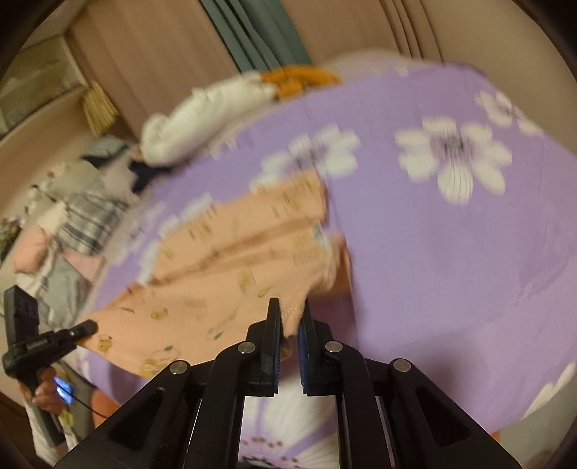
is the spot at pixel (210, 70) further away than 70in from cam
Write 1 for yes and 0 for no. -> 0
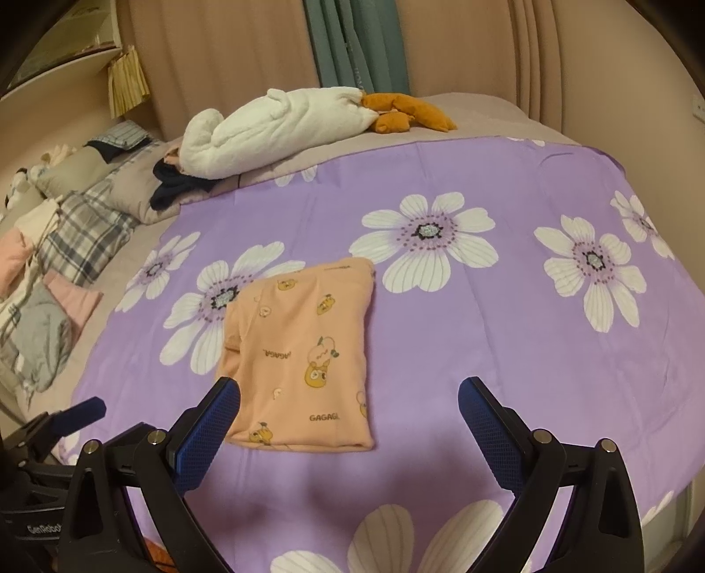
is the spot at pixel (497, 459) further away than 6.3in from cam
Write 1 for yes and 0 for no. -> 0
